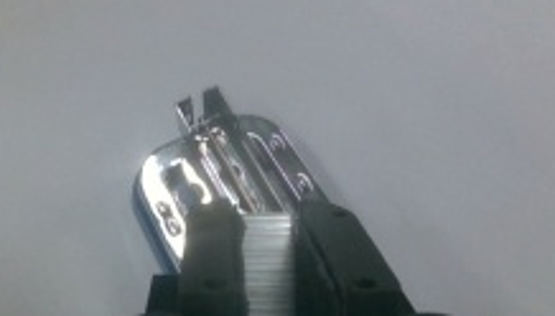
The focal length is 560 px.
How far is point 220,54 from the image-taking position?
0.757 feet

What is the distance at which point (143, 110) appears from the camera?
0.213 meters

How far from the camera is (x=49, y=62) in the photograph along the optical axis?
0.740 ft

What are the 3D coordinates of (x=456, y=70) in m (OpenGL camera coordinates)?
(0.069, 0.034, -0.230)

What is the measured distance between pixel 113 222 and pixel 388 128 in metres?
0.106

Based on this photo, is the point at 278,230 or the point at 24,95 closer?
the point at 278,230

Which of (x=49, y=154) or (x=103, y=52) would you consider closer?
(x=49, y=154)

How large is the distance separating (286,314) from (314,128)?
0.120 meters

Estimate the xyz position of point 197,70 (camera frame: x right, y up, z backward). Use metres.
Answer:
(-0.033, 0.035, -0.226)

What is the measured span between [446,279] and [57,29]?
0.607 ft

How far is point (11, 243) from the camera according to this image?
0.593 ft

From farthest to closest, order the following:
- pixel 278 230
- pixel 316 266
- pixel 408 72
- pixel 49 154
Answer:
pixel 408 72 → pixel 49 154 → pixel 278 230 → pixel 316 266

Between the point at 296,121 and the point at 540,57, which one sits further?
the point at 540,57

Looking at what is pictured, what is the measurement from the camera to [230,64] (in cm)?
22.8

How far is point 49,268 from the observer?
17.6 cm

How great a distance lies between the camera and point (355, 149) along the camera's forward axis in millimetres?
208

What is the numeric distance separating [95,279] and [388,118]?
0.399 feet

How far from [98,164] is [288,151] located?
7.1cm

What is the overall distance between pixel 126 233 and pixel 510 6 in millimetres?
185

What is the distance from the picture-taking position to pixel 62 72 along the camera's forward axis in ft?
0.732

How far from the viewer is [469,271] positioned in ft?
0.602

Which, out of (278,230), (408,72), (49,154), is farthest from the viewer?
(408,72)

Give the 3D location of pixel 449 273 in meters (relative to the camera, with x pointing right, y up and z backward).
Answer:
(0.055, -0.038, -0.183)
